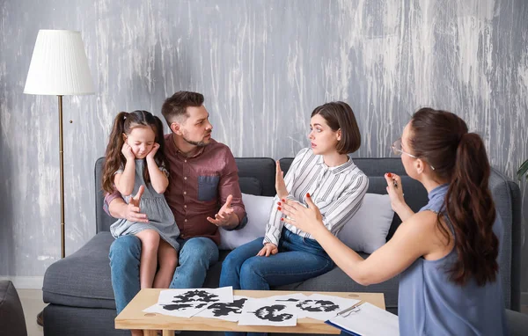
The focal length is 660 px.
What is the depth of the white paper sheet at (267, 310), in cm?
192.6
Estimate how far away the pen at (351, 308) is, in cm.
197.8
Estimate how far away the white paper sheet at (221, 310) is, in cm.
195.3
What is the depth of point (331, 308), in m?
2.00
